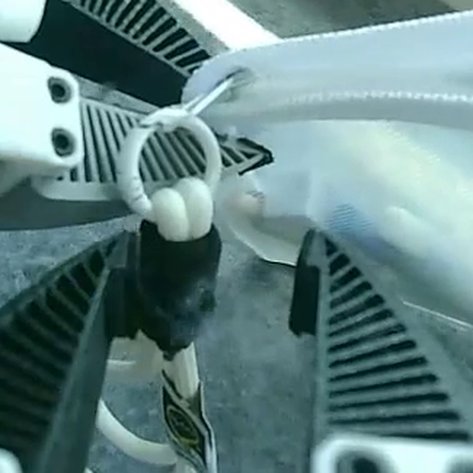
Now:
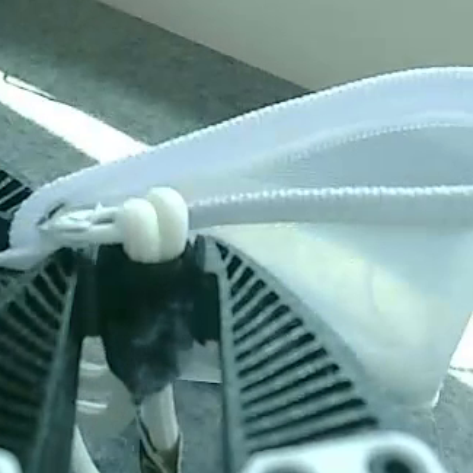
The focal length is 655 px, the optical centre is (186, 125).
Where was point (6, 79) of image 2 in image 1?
out of view
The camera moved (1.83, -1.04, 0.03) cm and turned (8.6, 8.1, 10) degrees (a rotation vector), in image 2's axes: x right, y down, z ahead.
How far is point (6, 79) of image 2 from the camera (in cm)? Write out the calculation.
Match in image 1: out of view, so can't triangulate
Depth by eye ≈ 50.5 cm
